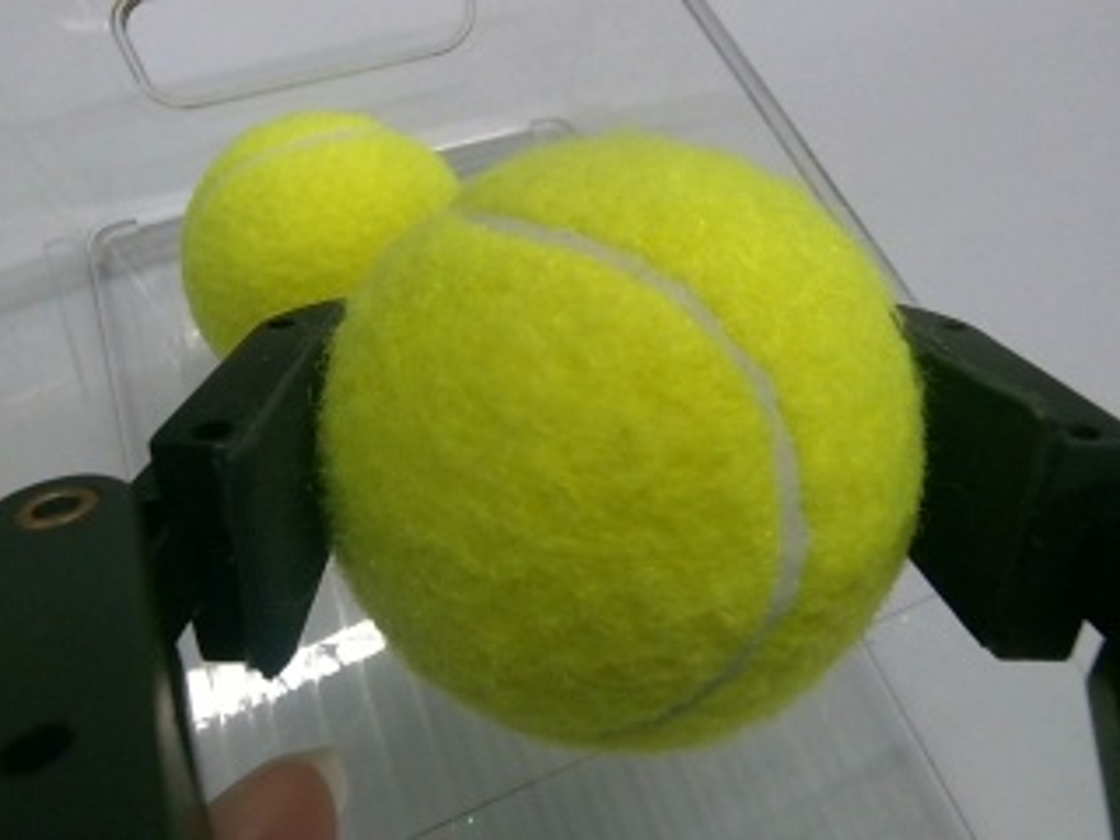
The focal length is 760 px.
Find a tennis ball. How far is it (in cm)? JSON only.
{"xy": [316, 187], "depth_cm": 15.0}
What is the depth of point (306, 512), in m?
0.088
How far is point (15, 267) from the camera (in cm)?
21.3
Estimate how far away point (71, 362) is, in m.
0.205
